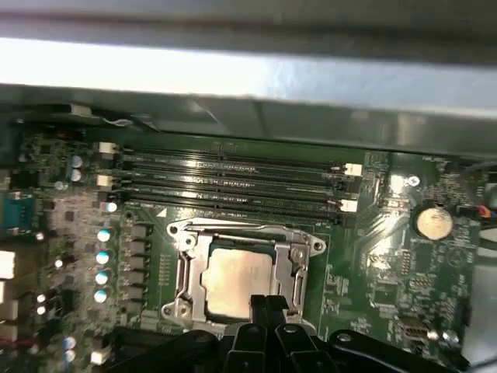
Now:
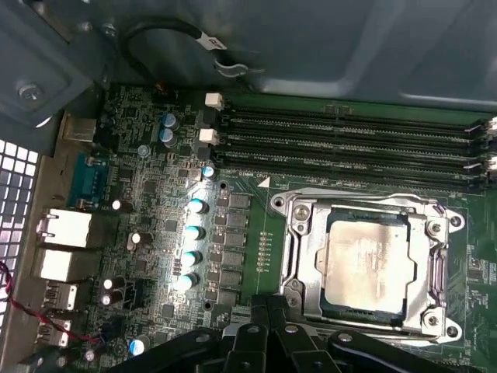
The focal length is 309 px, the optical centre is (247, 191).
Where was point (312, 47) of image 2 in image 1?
[173, 115]
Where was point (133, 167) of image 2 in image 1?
[54, 199]
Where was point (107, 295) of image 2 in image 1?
[41, 306]
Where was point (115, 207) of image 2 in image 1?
[39, 238]
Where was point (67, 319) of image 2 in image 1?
[14, 325]
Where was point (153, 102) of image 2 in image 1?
[65, 140]
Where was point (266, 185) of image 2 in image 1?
[164, 215]
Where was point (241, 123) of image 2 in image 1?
[140, 162]
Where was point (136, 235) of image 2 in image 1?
[59, 259]
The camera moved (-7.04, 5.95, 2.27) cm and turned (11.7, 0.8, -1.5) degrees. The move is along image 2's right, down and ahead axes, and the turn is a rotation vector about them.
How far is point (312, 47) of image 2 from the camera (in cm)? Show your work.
In image 1: (173, 115)
Lens distortion: small
With the camera's turn undone = (173, 115) rotated by (-11.7, -0.8, 1.5) degrees = (172, 178)
Shift in x = 172 - 312 = -140 px
Pixels from centre = 172 - 247 = -75 px
Depth = (focal length × move right - pixels from centre × move ahead) / shift = (309 × (-7.04) - (-75) × 2.27) / (-140) = (-2175.36 - (-170.25)) / (-140) = -2005.11 / (-140) = 14.3 cm
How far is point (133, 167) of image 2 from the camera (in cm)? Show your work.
In image 1: (54, 199)
Lens distortion: small
With the camera's turn undone = (54, 199) rotated by (-11.7, -0.8, 1.5) degrees = (42, 258)
Shift in x = 42 - 133 = -91 px
Pixels from centre = 42 - 247 = -205 px
Depth = (focal length × move right - pixels from centre × move ahead) / shift = (309 × (-7.04) - (-205) × 2.27) / (-91) = (-2175.36 - (-465.35)) / (-91) = -1710.01 / (-91) = 18.8 cm
